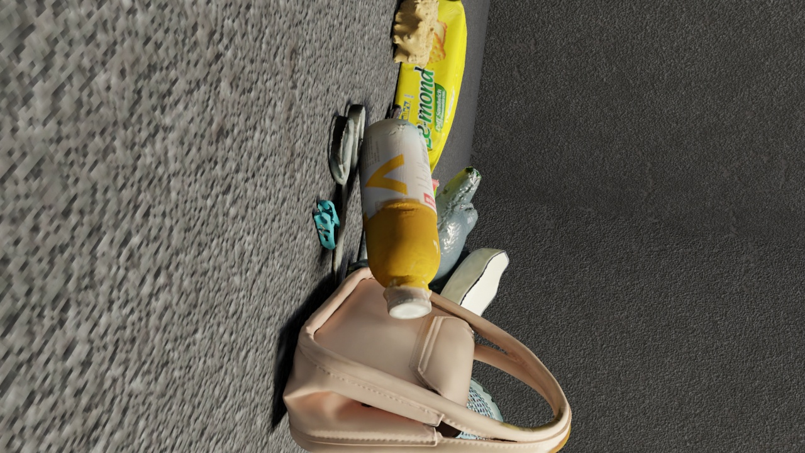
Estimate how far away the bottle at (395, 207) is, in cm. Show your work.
Endpoints: (389, 119), (408, 319)
Real size ≈ 18.3 cm
Size in pixels = √((408 - 389)² + (319 - 119)²) = 201 px
Focal length ≈ 580 px
Distance from the camera = focal length × real size / size in pixels = 580 × 18.3 / 201 = 52.8 cm
